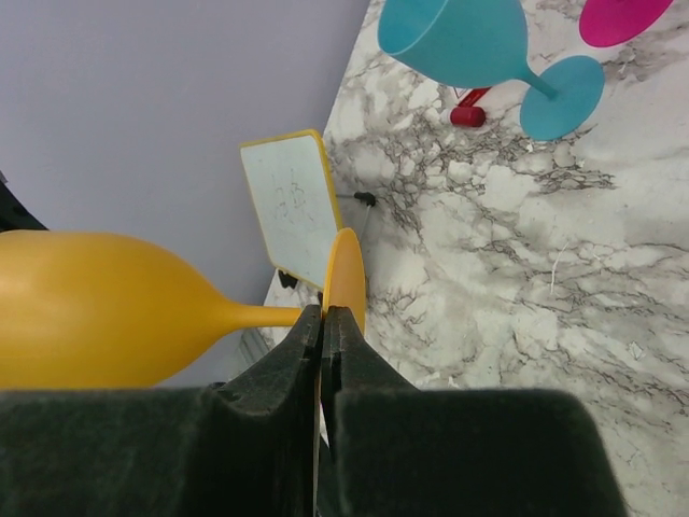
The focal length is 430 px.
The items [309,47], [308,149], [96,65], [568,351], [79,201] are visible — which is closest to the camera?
[568,351]

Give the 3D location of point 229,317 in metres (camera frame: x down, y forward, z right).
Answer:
(0.024, 0.181, -0.050)

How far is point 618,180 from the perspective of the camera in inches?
11.94

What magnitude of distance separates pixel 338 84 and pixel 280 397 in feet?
2.641

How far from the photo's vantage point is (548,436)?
32 millimetres

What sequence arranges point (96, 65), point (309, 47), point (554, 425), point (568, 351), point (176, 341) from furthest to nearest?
1. point (309, 47)
2. point (96, 65)
3. point (568, 351)
4. point (176, 341)
5. point (554, 425)

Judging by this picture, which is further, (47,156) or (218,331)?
(47,156)

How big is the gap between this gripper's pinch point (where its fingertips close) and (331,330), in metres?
0.034

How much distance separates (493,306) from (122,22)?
662 millimetres

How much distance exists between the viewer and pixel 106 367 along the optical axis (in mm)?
170

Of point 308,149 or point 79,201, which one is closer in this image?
point 308,149

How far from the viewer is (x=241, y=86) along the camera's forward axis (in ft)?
2.372

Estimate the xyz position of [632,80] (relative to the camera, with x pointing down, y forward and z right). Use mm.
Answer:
(-134, 311, 212)

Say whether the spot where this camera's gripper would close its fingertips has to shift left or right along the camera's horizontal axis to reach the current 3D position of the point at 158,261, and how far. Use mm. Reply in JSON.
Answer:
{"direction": "left", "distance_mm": 75}

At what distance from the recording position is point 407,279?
47.5cm

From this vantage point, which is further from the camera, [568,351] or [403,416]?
[568,351]

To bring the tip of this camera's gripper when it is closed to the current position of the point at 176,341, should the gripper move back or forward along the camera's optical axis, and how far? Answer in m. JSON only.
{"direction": "forward", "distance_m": 0.028}

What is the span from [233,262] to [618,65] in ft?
2.172

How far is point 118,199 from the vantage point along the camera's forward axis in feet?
2.272

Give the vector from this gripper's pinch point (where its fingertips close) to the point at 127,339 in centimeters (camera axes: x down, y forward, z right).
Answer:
(1.4, 2.0, -8.1)

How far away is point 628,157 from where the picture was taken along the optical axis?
0.301 metres

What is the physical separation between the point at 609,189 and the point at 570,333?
109 millimetres

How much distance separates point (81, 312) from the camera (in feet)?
0.541

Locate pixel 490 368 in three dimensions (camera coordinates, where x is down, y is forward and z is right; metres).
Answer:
(0.092, 0.357, 0.122)

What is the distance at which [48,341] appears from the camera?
16.3cm

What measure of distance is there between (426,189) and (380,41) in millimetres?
206

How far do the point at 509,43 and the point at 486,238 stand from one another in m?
0.170
